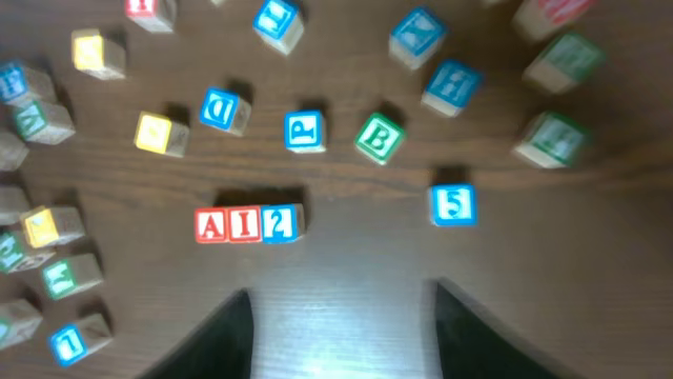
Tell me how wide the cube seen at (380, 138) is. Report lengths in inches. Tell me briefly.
Looks like 1.3 inches.
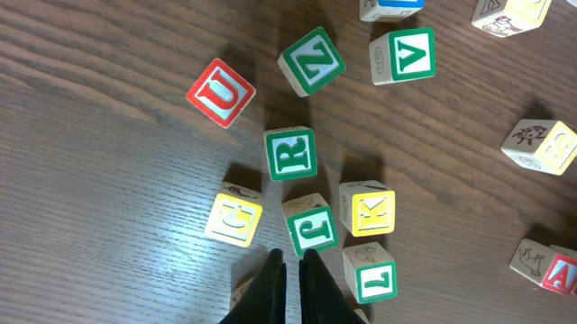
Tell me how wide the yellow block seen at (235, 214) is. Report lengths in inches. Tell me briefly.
Looks like 1.2 inches.
